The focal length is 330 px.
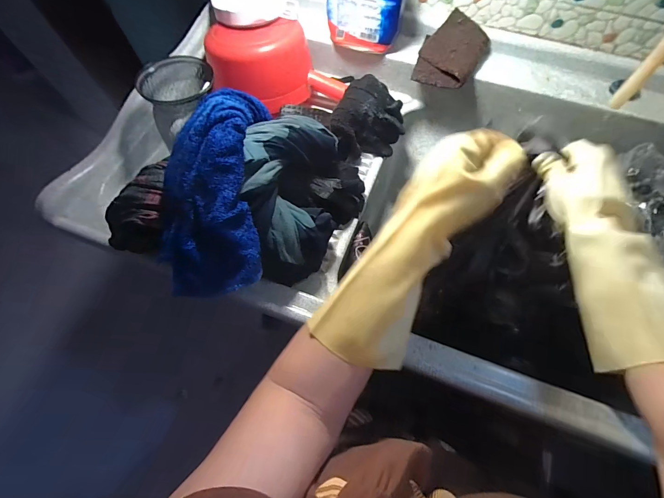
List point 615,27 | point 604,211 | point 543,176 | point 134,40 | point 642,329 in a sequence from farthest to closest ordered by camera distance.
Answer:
1. point 134,40
2. point 615,27
3. point 543,176
4. point 604,211
5. point 642,329

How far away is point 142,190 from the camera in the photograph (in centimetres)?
34.7

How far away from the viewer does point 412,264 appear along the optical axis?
0.969 feet

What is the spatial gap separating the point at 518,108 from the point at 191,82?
0.53 metres

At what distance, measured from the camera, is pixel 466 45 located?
519 mm

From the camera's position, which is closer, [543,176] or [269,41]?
[543,176]

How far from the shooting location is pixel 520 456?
19.31 inches

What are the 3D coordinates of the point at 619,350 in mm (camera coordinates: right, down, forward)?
(262, 92, 299)

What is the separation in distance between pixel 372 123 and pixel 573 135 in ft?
1.04

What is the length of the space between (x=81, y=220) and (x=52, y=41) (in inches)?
37.52

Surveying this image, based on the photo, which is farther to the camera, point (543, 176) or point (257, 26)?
point (257, 26)

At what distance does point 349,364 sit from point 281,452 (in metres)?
0.09

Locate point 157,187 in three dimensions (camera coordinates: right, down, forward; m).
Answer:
(-0.185, -0.066, 0.353)

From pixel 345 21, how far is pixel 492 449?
0.70 metres

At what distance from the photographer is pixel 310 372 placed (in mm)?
293

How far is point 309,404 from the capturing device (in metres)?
0.29

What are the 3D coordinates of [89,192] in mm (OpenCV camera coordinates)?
(-321, -75, 441)

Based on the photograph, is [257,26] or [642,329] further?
[257,26]

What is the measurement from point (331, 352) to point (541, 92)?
0.52 meters

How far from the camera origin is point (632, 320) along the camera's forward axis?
28.7 centimetres

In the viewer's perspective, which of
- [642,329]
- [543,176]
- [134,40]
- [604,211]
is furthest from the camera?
[134,40]

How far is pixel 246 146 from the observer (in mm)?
346

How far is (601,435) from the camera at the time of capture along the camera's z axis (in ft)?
1.09
